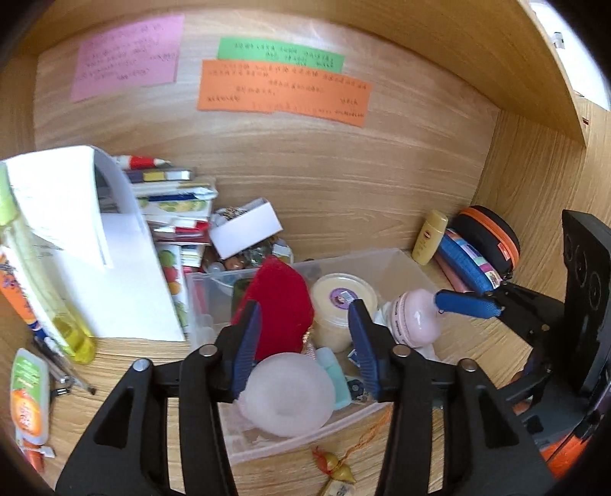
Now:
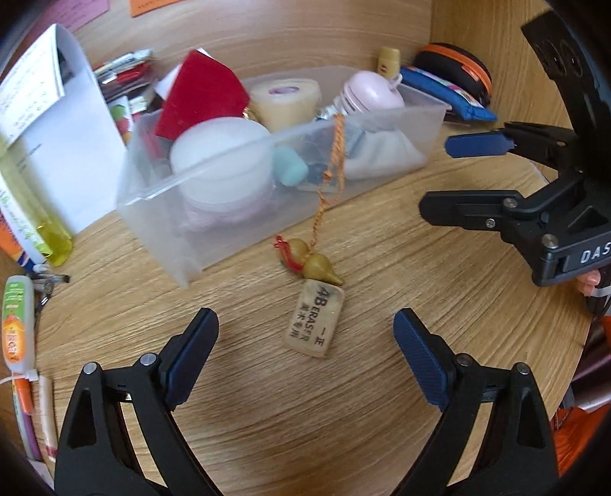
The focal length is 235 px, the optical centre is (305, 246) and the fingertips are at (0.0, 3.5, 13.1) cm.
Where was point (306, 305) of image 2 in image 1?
[331, 494]
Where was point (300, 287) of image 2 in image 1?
[326, 479]
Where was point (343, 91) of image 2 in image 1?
[396, 306]
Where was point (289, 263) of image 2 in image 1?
[321, 469]
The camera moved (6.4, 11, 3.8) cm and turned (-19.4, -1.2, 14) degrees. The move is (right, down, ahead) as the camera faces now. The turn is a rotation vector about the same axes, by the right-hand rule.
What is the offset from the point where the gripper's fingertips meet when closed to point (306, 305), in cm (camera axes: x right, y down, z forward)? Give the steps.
Same point in image 1: (331, 494)
Lens distortion: too large to triangulate
Estimated depth ≈ 12.2 cm
Right of the camera = (x - centre x) * depth / focal length = (306 - 305) * 12.2 / 235 = 0.1 cm
Down from the camera = (y - centre y) * depth / focal length = (305 - 246) * 12.2 / 235 = 3.1 cm
From the fingertips = (right, down, depth) - fingertips = (0.1, 3.1, 12.2) - (0.0, 3.5, 13.1) = (0.1, -0.4, -0.9) cm
Is that point where the fingertips would close? yes
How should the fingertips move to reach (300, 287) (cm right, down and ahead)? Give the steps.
Same point in image 1: (326, 479)
Lens distortion: too large to triangulate
Estimated depth ≈ 14.1 cm
Right of the camera = (x - centre x) * depth / focal length = (300 - 305) * 14.1 / 235 = -0.3 cm
Down from the camera = (y - centre y) * depth / focal length = (287 - 246) * 14.1 / 235 = 2.5 cm
From the fingertips = (right, down, depth) - fingertips = (-0.3, 2.5, 14.1) - (0.0, 3.5, 13.1) = (-0.3, -1.0, 1.0) cm
Is that point where the fingertips would close? maybe
